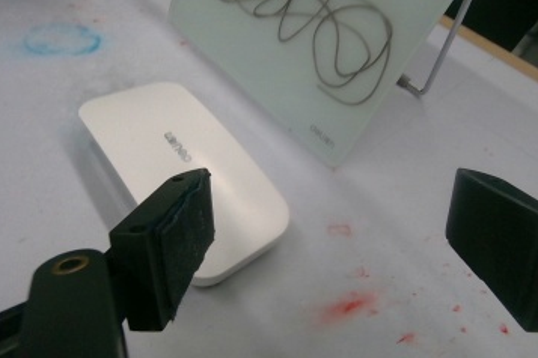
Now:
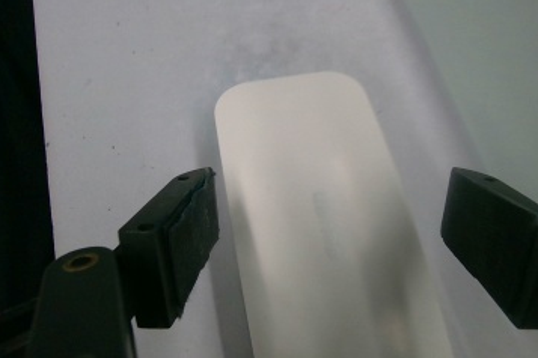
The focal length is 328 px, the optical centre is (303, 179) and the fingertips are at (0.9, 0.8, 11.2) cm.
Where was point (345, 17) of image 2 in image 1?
[162, 63]
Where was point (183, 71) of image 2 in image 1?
[41, 112]
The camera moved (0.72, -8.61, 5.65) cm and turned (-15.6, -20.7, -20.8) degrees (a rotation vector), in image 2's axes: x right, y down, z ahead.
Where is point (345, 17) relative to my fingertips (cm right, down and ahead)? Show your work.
Match in image 1: (162, 63)
Lens distortion: small
With the camera's turn undone = (162, 63) rotated by (15.6, 20.7, 20.8) degrees = (346, -65)
Shift in y = -65 - 17 = -82 px
Pixels from centre = -65 - 179 = -244 px
Depth = (focal length * move down - pixels from centre * move ahead) / shift = (328 * (-8.61) - (-244) * 5.65) / (-82) = (-2824.08 - (-1378.6)) / (-82) = -1445.48 / (-82) = 17.6 cm
Right of the camera = (x - centre x) * depth / focal length = (345 - 303) * 17.6 / 328 = 2.3 cm
Down from the camera = (y - centre y) * depth / focal length = (17 - 179) * 17.6 / 328 = -8.7 cm
Offset = (right, down, depth) - fingertips = (2.3, -8.7, 17.6) - (0.9, 0.8, 11.2) = (1.4, -9.5, 6.4) cm
If I closed now, would that point be between the fingertips? no
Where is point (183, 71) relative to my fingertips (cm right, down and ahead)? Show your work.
Match in image 1: (41, 112)
Lens distortion: small
With the camera's turn undone = (41, 112) rotated by (15.6, 20.7, 20.8) degrees = (227, -33)
Shift in y = -33 - 71 = -104 px
Pixels from centre = -33 - 179 = -212 px
Depth = (focal length * move down - pixels from centre * move ahead) / shift = (328 * (-8.61) - (-212) * 5.65) / (-104) = (-2824.08 - (-1197.8)) / (-104) = -1626.28 / (-104) = 15.6 cm
Right of the camera = (x - centre x) * depth / focal length = (183 - 303) * 15.6 / 328 = -5.7 cm
Down from the camera = (y - centre y) * depth / focal length = (71 - 179) * 15.6 / 328 = -5.1 cm
Offset = (right, down, depth) - fingertips = (-5.7, -5.1, 15.6) - (0.9, 0.8, 11.2) = (-6.6, -5.9, 4.4) cm
If I closed now, would that point be between the fingertips? no
